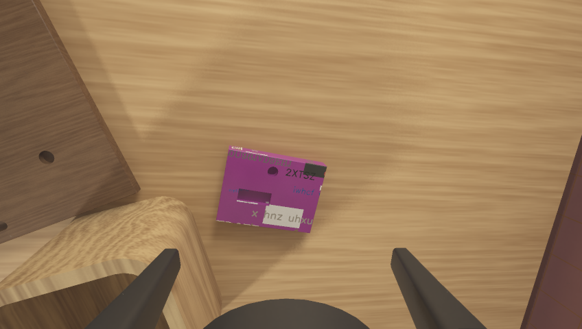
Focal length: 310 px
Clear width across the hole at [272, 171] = 0.3 in
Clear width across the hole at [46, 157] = 0.4 in
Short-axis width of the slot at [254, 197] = 0.4 in
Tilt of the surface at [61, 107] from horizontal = 0°
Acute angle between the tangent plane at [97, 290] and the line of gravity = 90°
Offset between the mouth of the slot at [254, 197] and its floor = 0.2 in
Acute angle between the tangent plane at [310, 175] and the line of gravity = 90°
